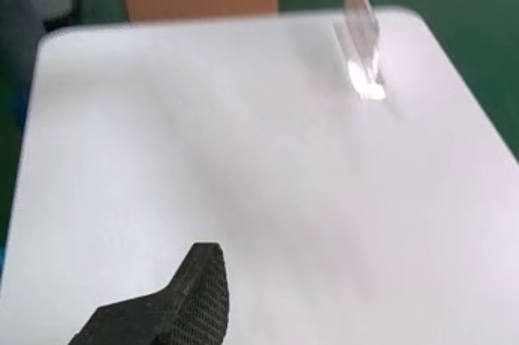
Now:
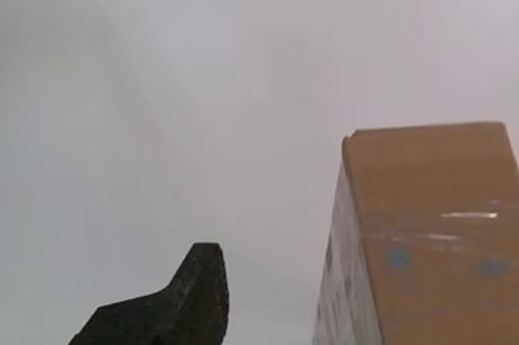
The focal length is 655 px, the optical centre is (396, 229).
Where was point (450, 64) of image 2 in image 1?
out of view
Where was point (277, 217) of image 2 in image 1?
out of view
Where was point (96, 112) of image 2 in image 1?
out of view
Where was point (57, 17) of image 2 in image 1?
out of view
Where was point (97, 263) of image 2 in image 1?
out of view
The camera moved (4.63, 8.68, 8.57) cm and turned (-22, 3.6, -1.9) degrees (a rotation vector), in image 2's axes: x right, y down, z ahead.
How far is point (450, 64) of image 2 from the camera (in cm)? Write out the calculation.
In image 1: out of view, so can't triangulate
Depth ≈ 48.3 cm
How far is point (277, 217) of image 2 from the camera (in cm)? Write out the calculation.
In image 1: out of view, so can't triangulate
Depth ≈ 41.4 cm
